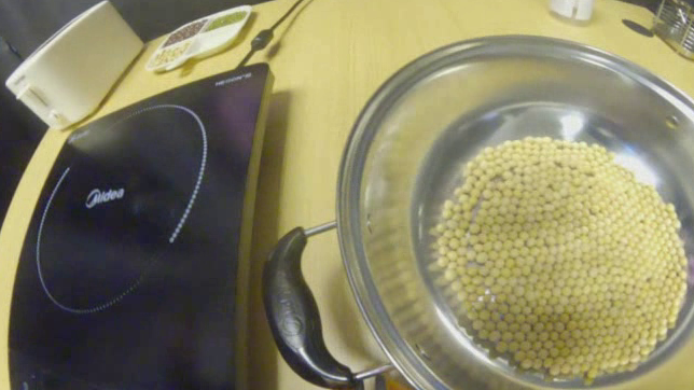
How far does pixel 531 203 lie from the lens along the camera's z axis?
0.210 m

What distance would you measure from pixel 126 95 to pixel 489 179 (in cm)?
49.1

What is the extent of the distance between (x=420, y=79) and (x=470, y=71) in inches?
1.58

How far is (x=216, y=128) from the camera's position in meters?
0.239

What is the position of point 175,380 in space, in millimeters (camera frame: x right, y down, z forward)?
(-95, 108, 145)

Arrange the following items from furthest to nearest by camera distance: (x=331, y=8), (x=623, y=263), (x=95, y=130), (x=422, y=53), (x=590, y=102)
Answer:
(x=331, y=8) > (x=422, y=53) > (x=95, y=130) > (x=590, y=102) > (x=623, y=263)

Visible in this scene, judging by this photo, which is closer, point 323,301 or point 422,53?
point 323,301

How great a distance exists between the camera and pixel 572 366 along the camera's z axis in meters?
0.145

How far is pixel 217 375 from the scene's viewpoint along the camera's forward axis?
0.475 feet

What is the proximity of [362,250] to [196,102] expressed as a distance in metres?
0.207

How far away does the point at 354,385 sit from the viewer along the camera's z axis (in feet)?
0.387

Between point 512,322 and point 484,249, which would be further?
point 484,249

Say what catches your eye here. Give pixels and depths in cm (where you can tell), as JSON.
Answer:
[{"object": "glass jar", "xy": [685, 25]}, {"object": "pot", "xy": [557, 239], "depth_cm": 19.2}, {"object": "white toaster", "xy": [75, 61]}, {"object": "wooden table", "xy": [365, 53], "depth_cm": 35.4}, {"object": "induction cooktop", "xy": [134, 251], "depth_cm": 19.3}]

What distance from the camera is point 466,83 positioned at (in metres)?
0.221

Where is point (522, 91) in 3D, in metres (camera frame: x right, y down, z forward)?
(0.126, -0.092, 0.224)

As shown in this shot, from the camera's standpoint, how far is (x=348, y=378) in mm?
118

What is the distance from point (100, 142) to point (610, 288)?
0.428 metres

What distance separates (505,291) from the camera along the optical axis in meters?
0.183
